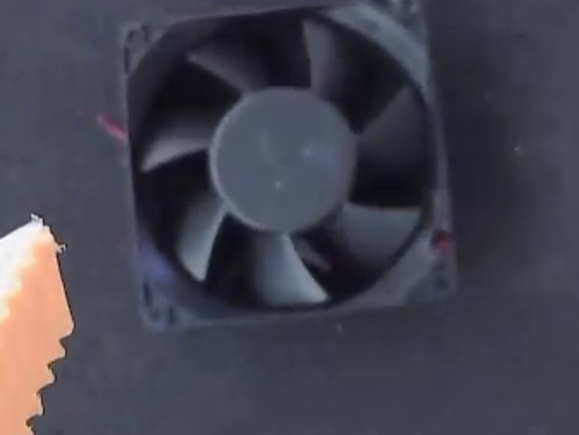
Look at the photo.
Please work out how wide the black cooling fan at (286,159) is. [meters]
I'd say 0.092m.
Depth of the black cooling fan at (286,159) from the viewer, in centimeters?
Maybe 27.6cm.
